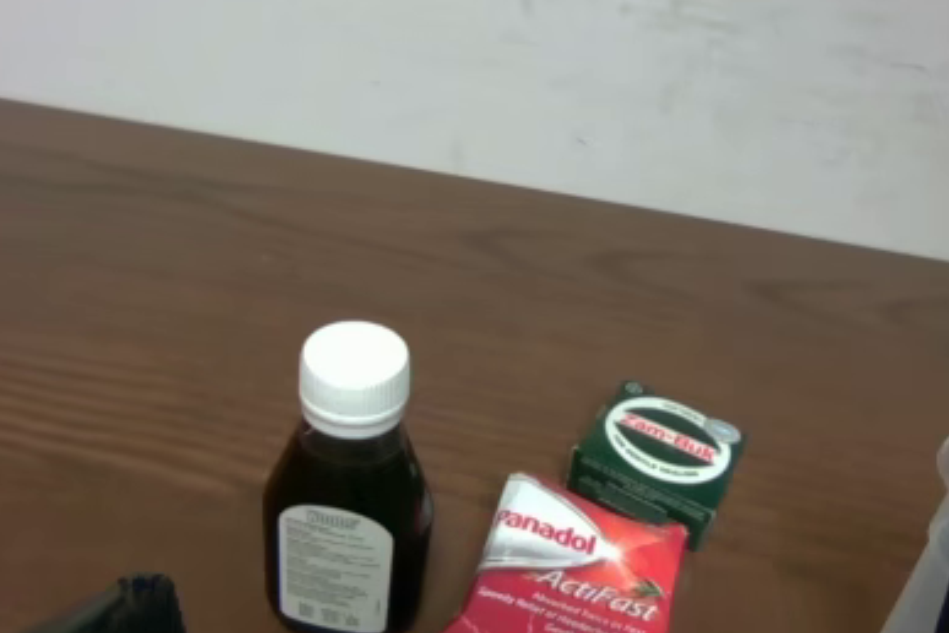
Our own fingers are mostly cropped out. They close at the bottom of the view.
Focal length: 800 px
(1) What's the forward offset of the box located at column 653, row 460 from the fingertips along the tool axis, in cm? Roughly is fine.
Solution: 20 centimetres ahead.
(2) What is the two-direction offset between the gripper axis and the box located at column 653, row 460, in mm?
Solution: The gripper should go 46 millimetres to the right and 123 millimetres down.
